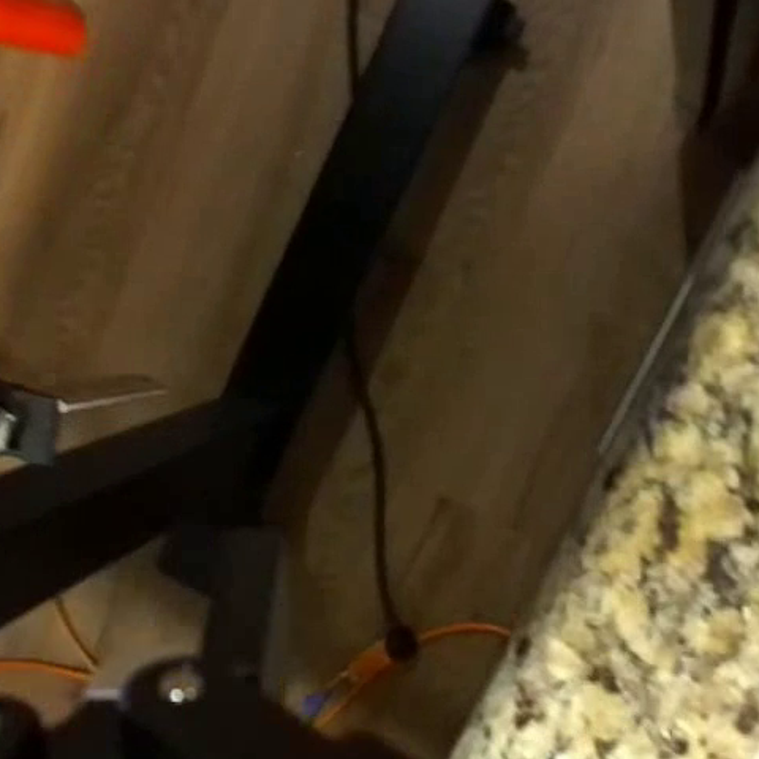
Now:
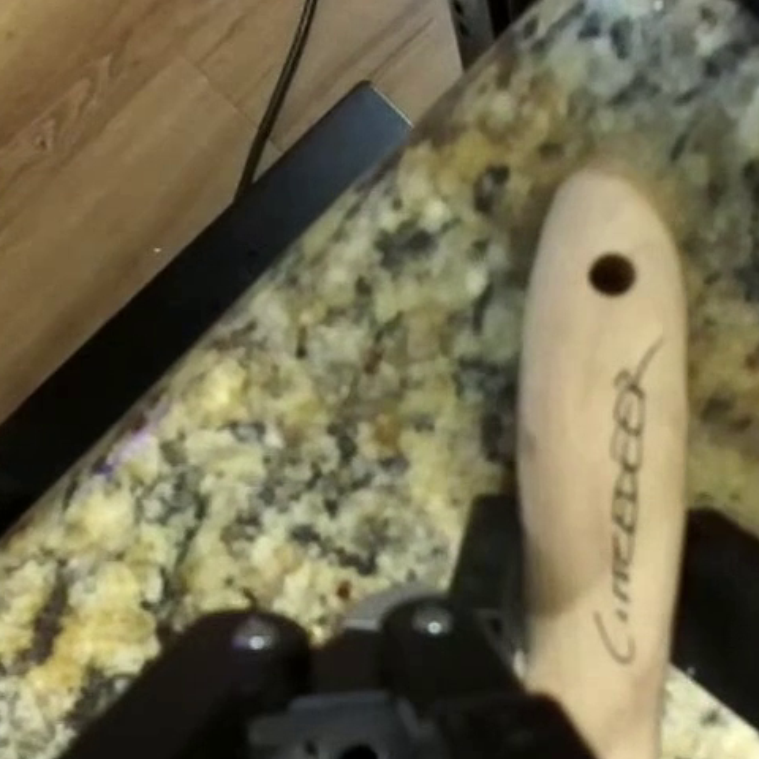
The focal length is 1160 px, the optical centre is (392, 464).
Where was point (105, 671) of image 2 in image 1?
[720, 540]
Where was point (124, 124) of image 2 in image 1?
[223, 50]
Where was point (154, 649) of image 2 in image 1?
[748, 517]
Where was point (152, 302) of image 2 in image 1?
[321, 205]
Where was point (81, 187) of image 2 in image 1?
[209, 124]
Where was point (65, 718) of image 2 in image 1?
[703, 578]
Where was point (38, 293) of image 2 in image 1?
[211, 234]
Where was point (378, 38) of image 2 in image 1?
out of view
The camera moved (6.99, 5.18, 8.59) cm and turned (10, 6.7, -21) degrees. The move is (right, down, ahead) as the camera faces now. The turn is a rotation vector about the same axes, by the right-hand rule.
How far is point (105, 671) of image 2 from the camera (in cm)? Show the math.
In image 1: (720, 540)
Lens distortion: small
Without the rotation = (720, 540) rotated by (-10, -6.7, 21) degrees = (503, 830)
Disparity in x = 503 - 105 = 398 px
Pixels from centre = 503 - 392 = 111 px
Depth = (focal length * move right - pixels from centre * move ahead) / disparity = (1160 * 6.99 - 111 * 8.59) / 398 = (8108.4 - 953.49) / 398 = 7154.91 / 398 = 18.0 cm
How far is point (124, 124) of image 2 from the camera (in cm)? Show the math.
In image 1: (223, 50)
Lens distortion: small
Without the rotation = (223, 50) rotated by (-10, -6.7, 21) degrees = (216, 203)
Disparity in x = 216 - 124 = 92 px
Pixels from centre = 216 - 392 = -176 px
Depth = (focal length * move right - pixels from centre * move ahead) / disparity = (1160 * 6.99 - (-176) * 8.59) / 92 = (8108.4 - (-1511.84)) / 92 = 9620.24 / 92 = 104.6 cm
